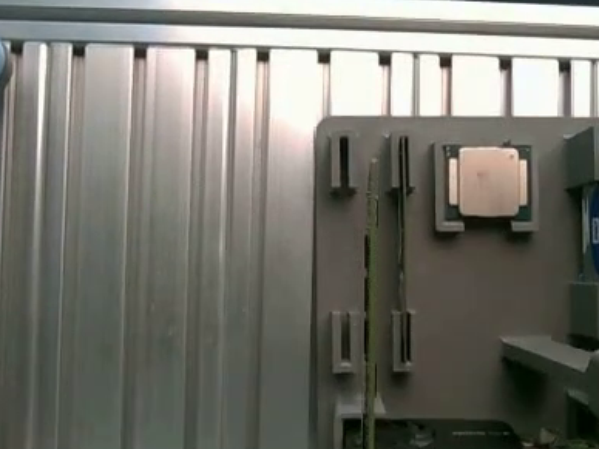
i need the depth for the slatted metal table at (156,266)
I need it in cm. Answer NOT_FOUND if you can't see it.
39.3 cm
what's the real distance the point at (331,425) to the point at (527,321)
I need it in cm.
14.0 cm
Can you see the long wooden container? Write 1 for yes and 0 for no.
0
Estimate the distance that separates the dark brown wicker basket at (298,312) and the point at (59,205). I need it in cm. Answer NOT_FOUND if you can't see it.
NOT_FOUND
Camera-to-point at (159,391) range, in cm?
38.5 cm
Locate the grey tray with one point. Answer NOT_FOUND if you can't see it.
(465,329)
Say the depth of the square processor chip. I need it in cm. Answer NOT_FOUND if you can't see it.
37.0 cm
